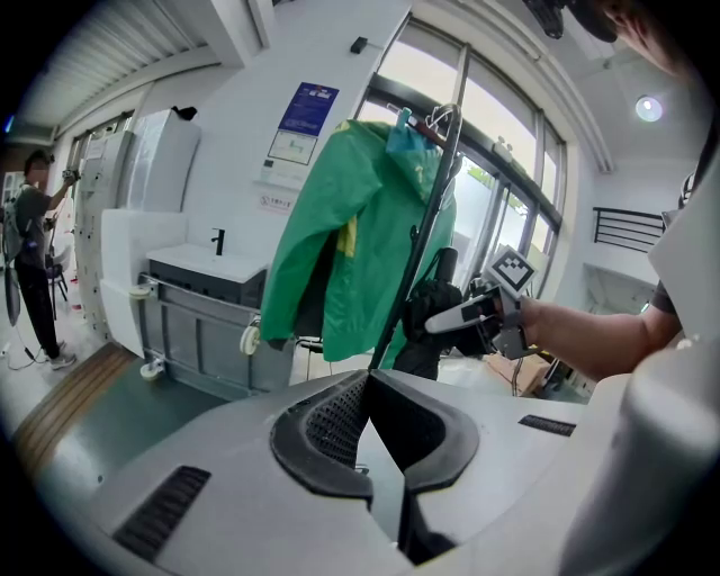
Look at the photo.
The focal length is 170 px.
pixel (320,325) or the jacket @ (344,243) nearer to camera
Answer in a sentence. That's the jacket @ (344,243).
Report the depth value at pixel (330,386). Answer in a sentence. It's roughly 79 mm from the lens.
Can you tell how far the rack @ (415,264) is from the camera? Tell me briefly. Estimated at 334 mm.
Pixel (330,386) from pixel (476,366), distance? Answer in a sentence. They're about 2758 mm apart.
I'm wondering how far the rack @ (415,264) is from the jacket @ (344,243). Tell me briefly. About 162 mm.
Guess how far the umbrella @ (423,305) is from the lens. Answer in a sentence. The umbrella @ (423,305) sits about 237 mm away.
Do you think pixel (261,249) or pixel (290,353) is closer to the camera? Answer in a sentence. It looks like pixel (290,353) is nearer.
